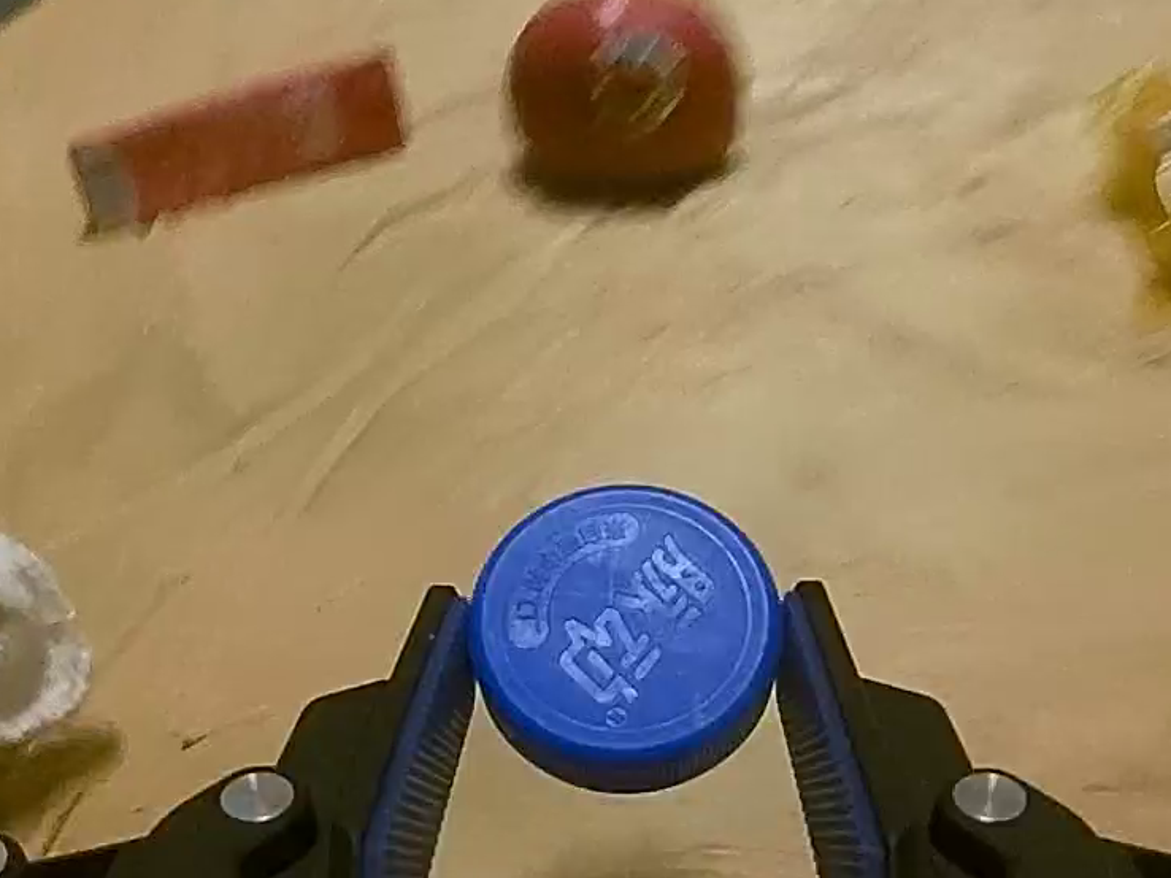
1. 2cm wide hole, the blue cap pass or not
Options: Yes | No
No
